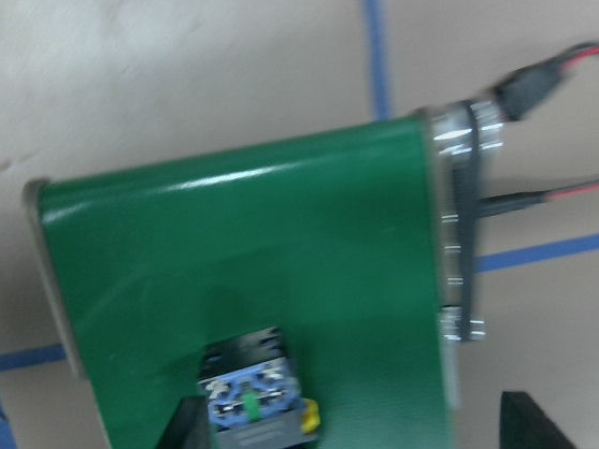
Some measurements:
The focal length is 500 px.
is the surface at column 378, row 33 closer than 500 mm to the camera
yep
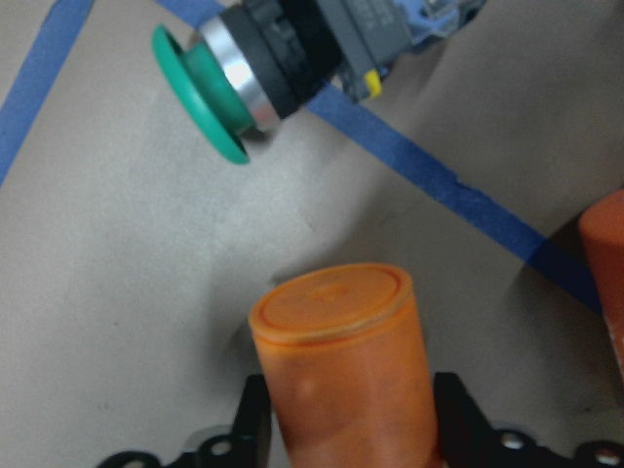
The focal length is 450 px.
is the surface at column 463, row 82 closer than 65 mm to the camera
nope
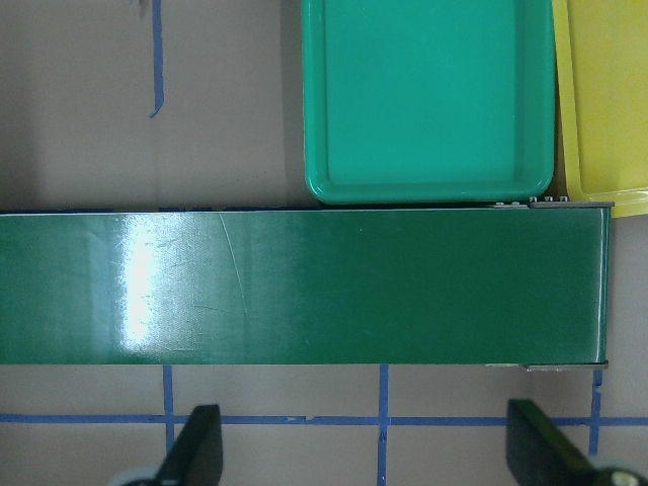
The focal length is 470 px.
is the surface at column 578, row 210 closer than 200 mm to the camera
nope
